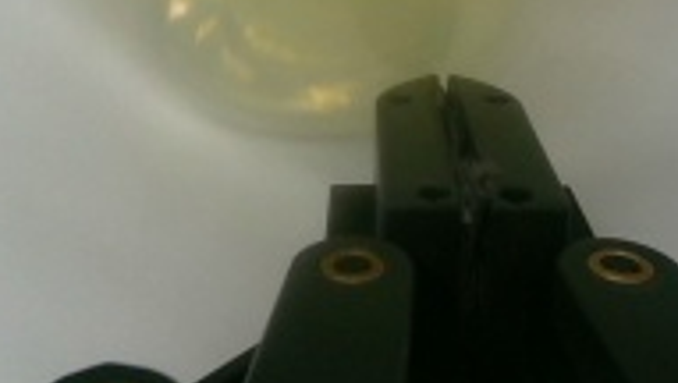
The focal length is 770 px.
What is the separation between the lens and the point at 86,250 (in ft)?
0.41

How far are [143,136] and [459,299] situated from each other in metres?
0.06

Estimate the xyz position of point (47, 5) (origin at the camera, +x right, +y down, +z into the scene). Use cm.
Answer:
(-5.3, -3.4, 13.9)

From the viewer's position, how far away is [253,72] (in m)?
0.12

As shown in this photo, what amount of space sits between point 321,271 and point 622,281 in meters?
0.03

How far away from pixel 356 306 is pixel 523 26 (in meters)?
0.08

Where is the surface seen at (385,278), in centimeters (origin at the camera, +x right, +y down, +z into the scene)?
(0.4, 0.8, 7.2)

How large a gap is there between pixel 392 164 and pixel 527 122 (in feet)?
0.06

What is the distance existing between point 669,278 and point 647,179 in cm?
6.1

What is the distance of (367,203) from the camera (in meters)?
0.09

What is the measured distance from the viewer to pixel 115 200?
13.0cm

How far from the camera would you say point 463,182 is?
0.268 ft

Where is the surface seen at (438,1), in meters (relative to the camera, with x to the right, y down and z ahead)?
(0.017, -0.033, 0.129)

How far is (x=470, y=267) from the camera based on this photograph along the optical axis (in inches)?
3.11

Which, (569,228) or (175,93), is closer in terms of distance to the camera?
(569,228)

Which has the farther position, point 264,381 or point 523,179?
point 523,179

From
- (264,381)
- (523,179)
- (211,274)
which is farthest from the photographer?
(211,274)

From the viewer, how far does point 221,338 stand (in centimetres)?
11.6

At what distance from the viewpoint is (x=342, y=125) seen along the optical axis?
0.386ft

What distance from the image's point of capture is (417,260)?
0.259 ft

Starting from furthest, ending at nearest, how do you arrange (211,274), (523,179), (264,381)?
(211,274), (523,179), (264,381)

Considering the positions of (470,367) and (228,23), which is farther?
(228,23)
